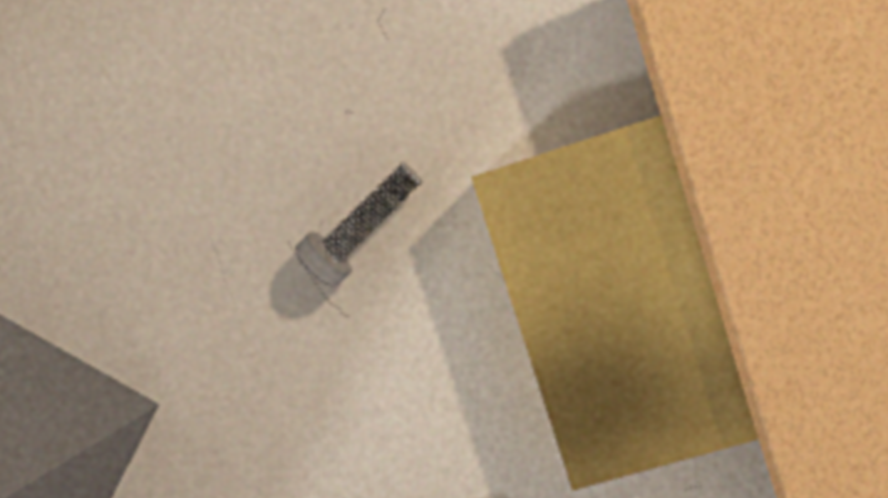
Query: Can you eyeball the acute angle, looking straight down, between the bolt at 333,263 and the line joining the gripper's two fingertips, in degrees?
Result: roughly 43 deg
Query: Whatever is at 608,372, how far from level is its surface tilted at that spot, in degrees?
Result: roughly 0 deg
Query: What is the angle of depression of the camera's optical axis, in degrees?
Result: roughly 79 deg
